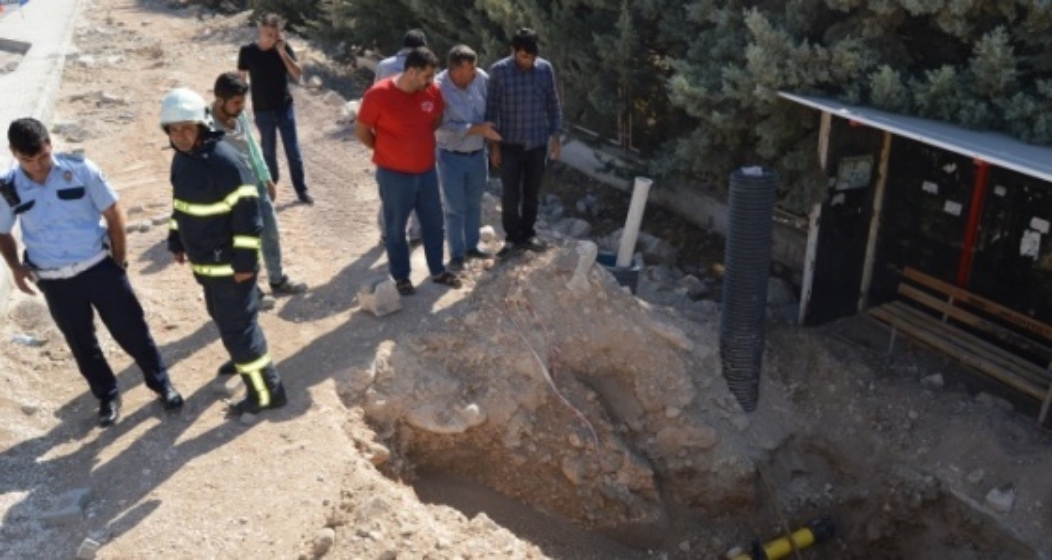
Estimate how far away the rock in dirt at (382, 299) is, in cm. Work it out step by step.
Endpoints: (358, 302), (400, 294)
Physical size ≈ 32.0 cm
Apparent size = √((400 - 358)² + (302 - 294)²) = 43 px
Focal length ≈ 910 px
Depth = focal length · physical size / apparent size = 910 · 32.0 / 43 = 677.2 cm
